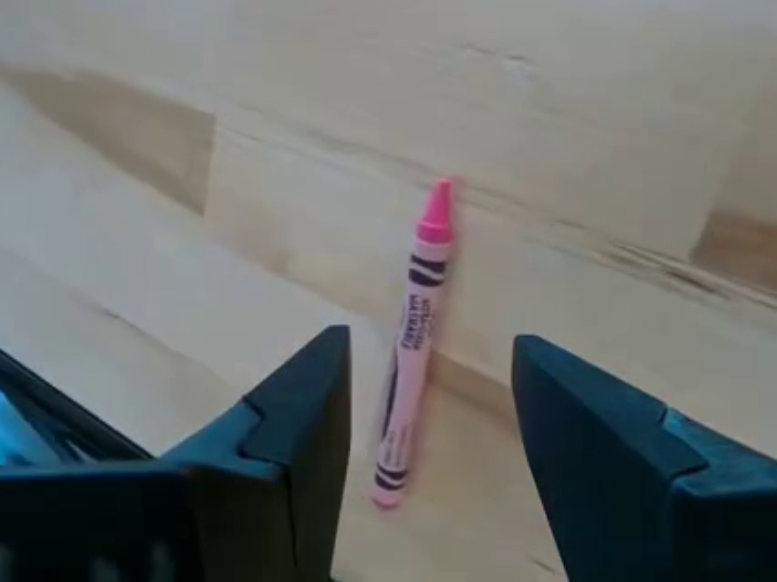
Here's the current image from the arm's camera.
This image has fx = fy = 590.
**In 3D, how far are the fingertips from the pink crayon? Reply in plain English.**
Close to 4.5 cm.

